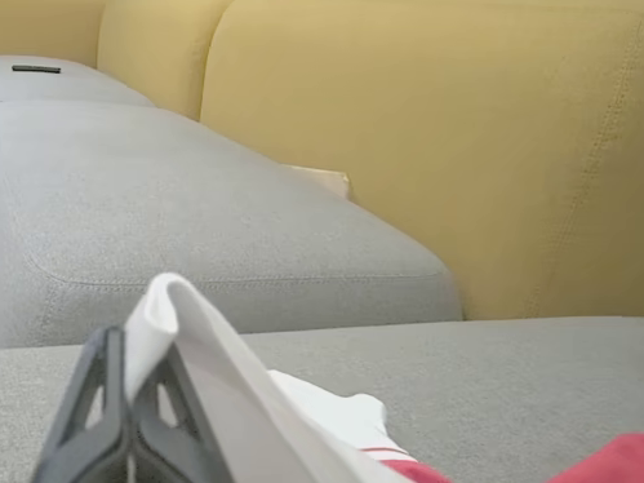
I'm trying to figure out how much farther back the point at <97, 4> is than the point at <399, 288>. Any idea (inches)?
70.9 inches.
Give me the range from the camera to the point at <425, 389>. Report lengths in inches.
17.3 inches.
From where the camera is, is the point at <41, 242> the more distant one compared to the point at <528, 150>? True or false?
False.
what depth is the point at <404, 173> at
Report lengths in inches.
40.3 inches.
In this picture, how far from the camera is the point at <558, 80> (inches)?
32.6 inches.
